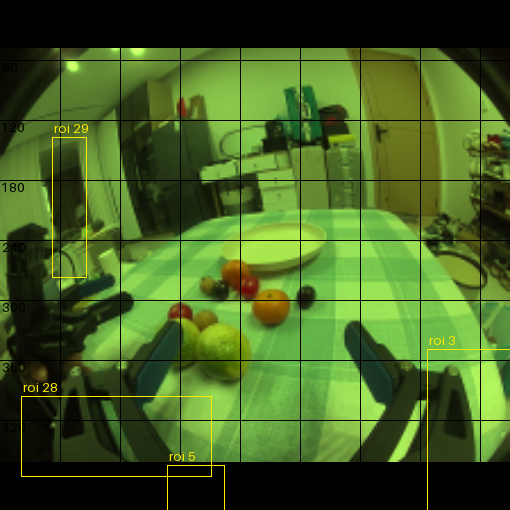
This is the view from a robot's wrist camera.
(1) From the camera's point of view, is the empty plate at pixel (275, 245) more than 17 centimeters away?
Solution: Yes
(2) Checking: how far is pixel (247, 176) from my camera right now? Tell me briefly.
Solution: Approximately 216.9 centimeters.
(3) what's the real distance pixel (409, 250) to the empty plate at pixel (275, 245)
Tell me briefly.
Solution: approx 27.8 centimeters
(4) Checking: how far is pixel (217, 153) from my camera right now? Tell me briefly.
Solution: Roughly 228.8 centimeters from the viewpoint.
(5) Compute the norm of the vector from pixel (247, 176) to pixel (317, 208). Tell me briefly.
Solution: About 93.5 centimeters, straight-line.
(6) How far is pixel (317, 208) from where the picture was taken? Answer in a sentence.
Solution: I'd say 186.0 centimeters.
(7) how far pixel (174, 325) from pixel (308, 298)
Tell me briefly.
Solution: Estimated: 16.3 centimeters.
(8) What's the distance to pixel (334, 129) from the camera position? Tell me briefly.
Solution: About 158.0 centimeters.
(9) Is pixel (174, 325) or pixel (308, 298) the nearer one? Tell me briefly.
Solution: Should be pixel (174, 325).
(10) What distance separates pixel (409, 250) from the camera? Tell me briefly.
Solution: About 30.4 centimeters from the camera.
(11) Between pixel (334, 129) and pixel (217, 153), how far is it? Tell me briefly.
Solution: Straight line: 154.9 centimeters.
